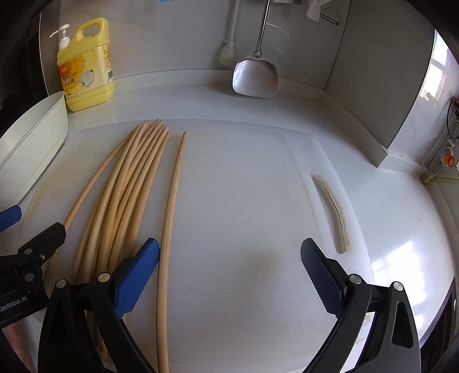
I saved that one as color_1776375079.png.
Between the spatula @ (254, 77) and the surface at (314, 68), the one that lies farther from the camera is the surface at (314, 68).
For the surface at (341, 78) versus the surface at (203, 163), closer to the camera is the surface at (203, 163).
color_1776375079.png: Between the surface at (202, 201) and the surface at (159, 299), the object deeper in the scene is the surface at (202, 201).
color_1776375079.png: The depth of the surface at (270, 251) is 125 millimeters.
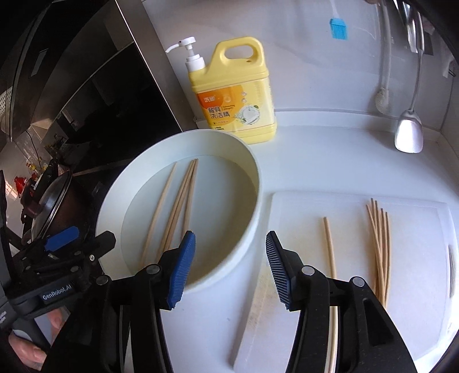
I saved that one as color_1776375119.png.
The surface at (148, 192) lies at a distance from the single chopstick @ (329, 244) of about 327 millimeters.
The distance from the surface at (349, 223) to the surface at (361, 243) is 34 millimeters.
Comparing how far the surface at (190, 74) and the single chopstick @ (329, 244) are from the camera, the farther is the surface at (190, 74).
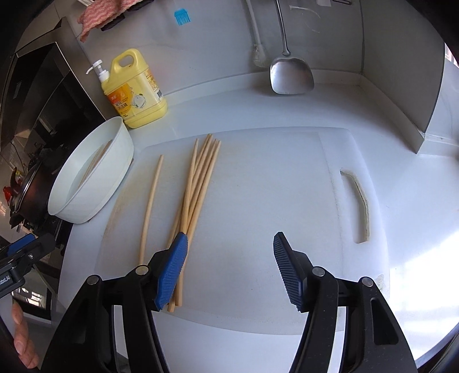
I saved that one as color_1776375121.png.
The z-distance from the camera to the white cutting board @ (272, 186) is 202 millimeters.
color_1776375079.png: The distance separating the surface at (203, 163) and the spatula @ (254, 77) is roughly 245 millimeters.
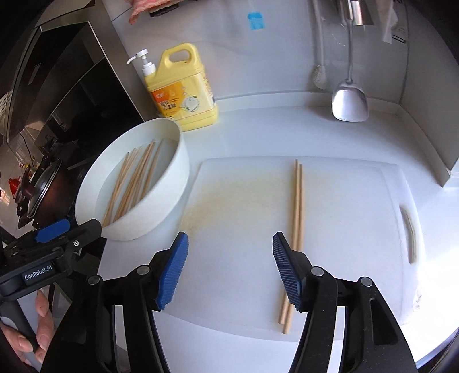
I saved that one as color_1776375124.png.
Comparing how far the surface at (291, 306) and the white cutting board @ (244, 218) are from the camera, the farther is the white cutting board @ (244, 218).
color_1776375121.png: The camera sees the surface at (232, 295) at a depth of 149 millimeters.
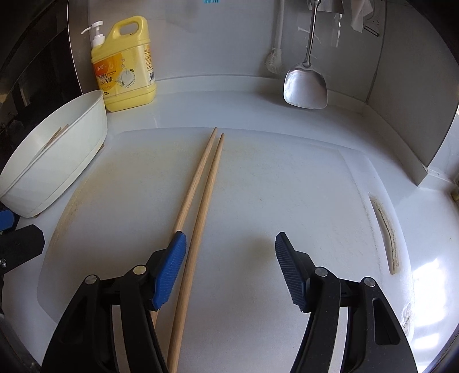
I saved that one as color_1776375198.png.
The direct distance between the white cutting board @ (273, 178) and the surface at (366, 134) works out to 291 millimeters.
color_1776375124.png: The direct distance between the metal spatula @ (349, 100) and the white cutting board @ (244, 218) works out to 336 millimeters.
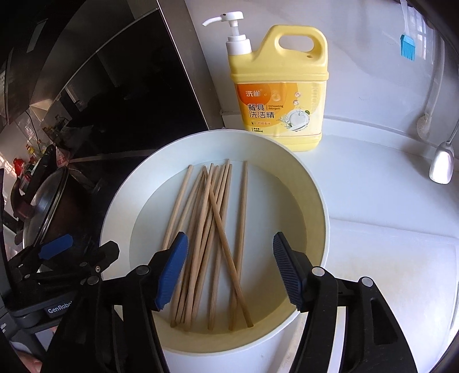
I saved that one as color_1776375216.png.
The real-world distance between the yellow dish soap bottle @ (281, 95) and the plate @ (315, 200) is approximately 148 millimeters.
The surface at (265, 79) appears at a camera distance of 189 millimeters.
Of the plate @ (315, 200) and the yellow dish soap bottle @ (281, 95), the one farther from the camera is the yellow dish soap bottle.
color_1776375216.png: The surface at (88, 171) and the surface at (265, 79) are 625 millimeters apart.
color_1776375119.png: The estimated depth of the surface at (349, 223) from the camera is 203 millimeters.
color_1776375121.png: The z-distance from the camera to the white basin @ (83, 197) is 229 millimeters.
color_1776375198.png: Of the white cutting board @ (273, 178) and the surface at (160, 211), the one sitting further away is the white cutting board @ (273, 178).
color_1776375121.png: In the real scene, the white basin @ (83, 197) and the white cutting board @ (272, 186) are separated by 308 millimeters, point to point.
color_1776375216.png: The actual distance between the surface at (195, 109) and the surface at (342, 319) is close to 376 millimeters.
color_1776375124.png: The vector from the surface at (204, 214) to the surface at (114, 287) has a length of 201 millimeters.
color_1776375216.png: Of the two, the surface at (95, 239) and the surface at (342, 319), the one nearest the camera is the surface at (342, 319).
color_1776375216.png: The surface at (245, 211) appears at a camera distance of 233 millimeters.
